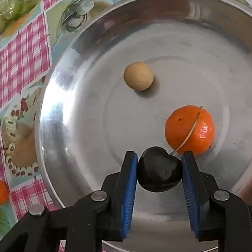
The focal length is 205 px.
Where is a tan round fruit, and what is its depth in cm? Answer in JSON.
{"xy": [138, 76], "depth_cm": 16.7}
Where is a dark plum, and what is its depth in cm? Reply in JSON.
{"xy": [160, 173], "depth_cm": 10.8}
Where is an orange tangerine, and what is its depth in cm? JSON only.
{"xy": [186, 128], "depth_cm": 13.4}
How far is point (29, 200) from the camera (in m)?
0.18
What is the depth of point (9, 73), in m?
0.26
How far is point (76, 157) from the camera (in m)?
0.18
